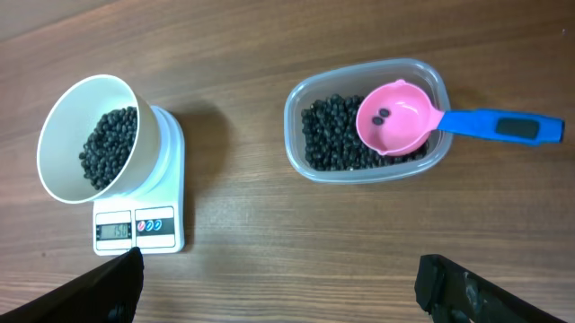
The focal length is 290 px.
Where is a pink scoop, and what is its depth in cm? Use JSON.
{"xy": [393, 138], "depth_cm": 31.3}
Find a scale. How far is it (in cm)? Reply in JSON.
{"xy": [138, 216], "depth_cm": 40.9}
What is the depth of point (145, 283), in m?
0.408
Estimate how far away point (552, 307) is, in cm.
27.0
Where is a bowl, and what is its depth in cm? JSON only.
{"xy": [101, 94], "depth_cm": 40.4}
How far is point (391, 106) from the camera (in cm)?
31.6
